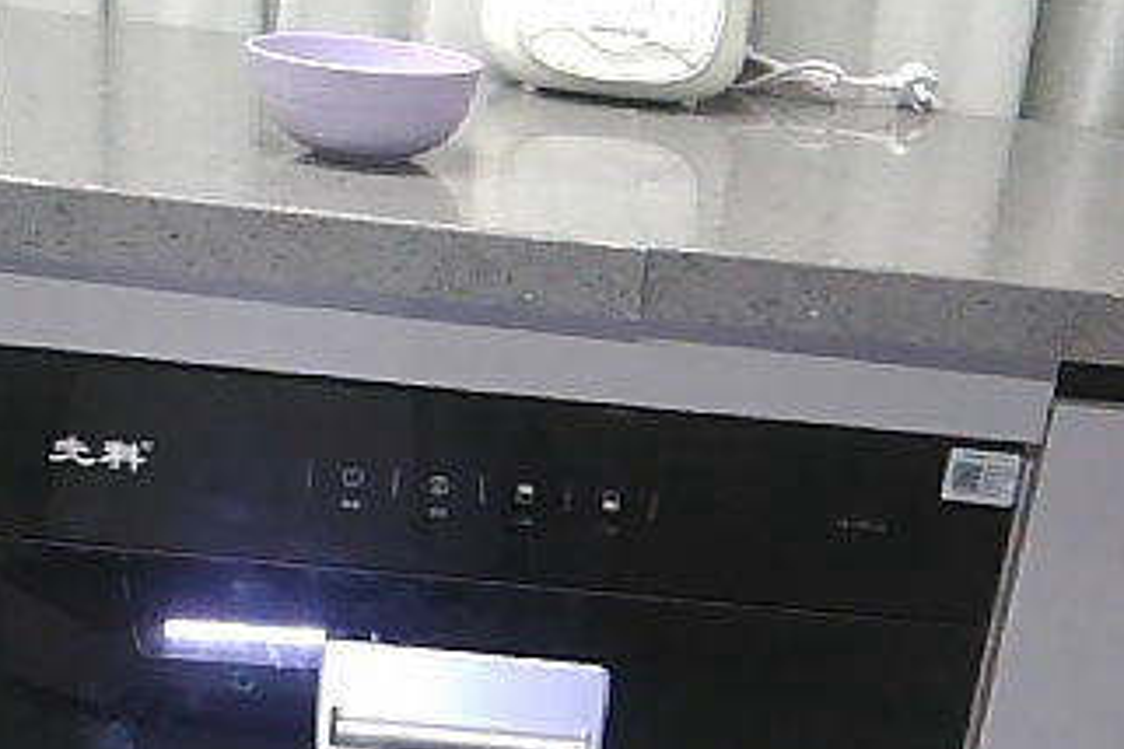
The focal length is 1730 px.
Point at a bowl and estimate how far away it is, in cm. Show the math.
Pixel: (358, 99)
Edge pixels: (259, 89), (469, 108)
Span in the image = sqrt((469 - 259)**2 + (108 - 89)**2) = 211 px
Actual span ~ 11.7 cm
Depth = focal length * actual span / span in the image = 1730 * 11.7 / 211 = 95.9 cm
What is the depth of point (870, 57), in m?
1.48
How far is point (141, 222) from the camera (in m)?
0.88
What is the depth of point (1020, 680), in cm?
100.4
